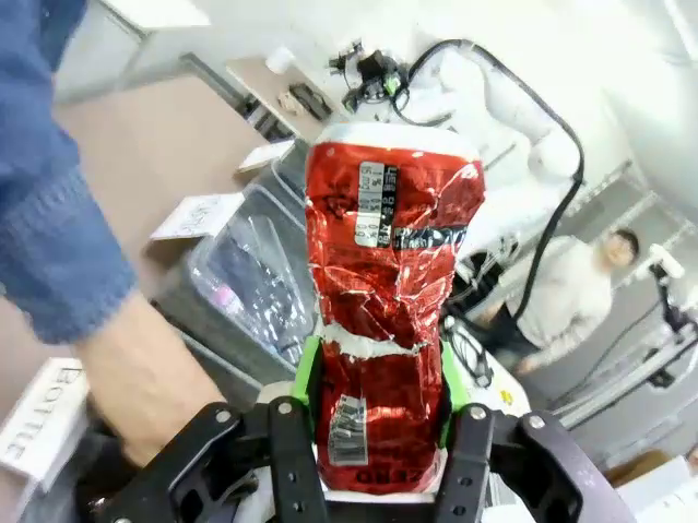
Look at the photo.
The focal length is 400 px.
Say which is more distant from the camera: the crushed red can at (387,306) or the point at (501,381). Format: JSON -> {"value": "point at (501,381)"}
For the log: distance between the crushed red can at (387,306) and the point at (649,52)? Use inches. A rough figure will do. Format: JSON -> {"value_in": 109}
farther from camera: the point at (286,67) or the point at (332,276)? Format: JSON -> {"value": "point at (286,67)"}
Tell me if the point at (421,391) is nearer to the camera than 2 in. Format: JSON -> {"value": false}
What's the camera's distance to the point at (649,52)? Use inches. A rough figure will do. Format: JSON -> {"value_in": 67}
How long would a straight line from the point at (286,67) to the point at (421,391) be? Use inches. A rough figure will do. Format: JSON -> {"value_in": 94}
